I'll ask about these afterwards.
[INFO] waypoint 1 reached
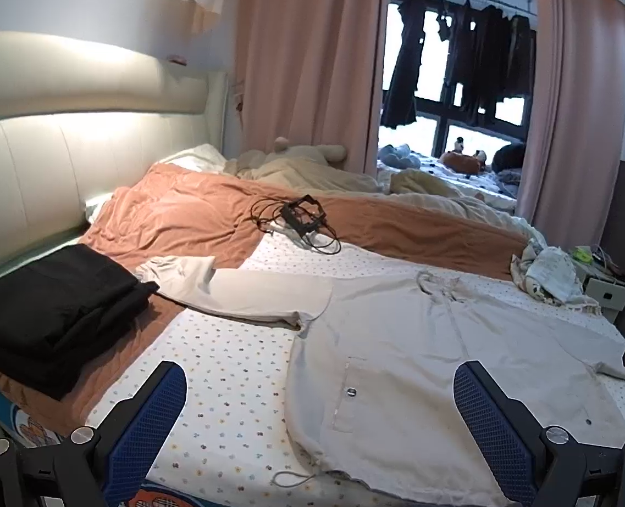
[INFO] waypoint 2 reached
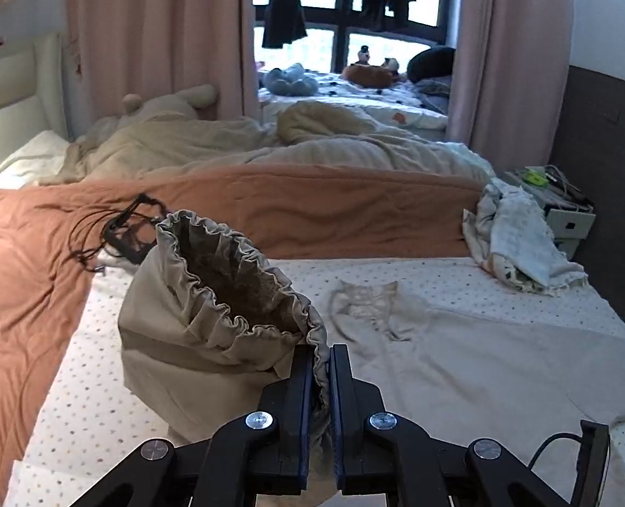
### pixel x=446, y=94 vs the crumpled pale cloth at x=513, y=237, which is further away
pixel x=446, y=94

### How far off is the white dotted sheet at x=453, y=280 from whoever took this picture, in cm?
69.8 cm

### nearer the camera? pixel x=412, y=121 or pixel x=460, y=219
pixel x=460, y=219

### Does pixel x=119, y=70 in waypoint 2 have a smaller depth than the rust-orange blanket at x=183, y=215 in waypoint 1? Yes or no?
no

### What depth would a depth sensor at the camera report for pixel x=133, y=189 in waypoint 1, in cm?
105.5 cm

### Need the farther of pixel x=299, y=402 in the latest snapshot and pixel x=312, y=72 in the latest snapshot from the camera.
pixel x=312, y=72 in the latest snapshot

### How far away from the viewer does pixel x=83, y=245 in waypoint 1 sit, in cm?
62.2 cm

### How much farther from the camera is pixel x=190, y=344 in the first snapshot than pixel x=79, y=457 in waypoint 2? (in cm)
22.7 cm

